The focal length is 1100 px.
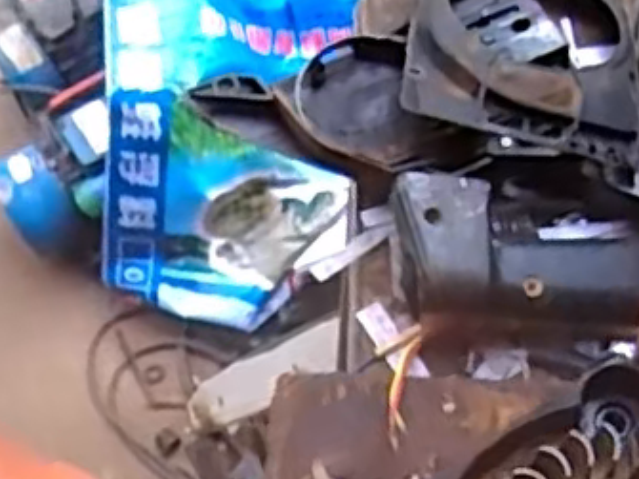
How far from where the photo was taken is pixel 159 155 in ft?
4.342

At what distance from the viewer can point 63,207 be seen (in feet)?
4.515

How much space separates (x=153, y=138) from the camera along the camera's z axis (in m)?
1.311

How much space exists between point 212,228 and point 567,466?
1017 mm

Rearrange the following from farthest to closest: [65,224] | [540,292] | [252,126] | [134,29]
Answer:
1. [65,224]
2. [134,29]
3. [252,126]
4. [540,292]

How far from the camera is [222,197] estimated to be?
4.435 feet

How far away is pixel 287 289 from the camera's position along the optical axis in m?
1.346

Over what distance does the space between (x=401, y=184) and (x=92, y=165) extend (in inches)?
35.28

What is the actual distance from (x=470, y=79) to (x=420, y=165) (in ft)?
0.157

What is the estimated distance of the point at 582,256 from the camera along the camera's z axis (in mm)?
529

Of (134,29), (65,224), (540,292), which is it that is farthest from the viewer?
(65,224)

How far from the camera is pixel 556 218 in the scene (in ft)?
1.823

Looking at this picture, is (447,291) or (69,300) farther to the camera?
(69,300)

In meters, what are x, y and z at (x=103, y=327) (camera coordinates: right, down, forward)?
(-0.280, 0.114, 1.447)

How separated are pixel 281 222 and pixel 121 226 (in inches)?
7.77

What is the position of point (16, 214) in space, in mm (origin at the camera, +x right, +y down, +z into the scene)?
(-374, -31, 1379)

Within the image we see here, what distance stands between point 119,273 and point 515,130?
36.43 inches

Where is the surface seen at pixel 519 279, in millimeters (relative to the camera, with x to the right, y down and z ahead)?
(95, 19, 517)

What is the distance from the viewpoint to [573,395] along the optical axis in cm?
39.8

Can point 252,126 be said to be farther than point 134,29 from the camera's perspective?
No

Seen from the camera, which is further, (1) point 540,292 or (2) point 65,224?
(2) point 65,224

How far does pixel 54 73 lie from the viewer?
148.9 centimetres

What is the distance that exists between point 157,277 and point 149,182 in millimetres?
126
